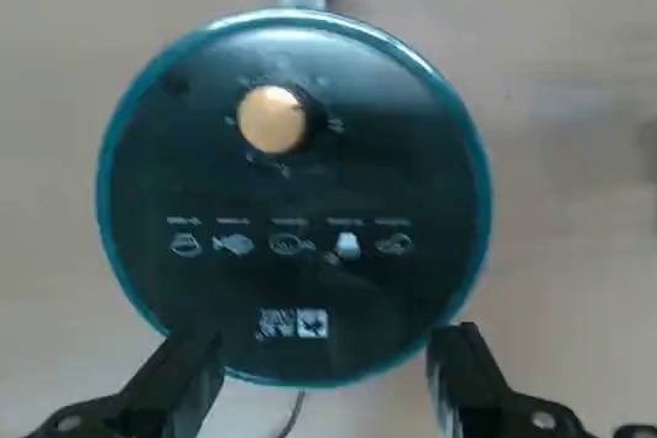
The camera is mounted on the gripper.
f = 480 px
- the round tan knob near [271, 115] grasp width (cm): 3.1
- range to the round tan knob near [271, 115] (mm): 217
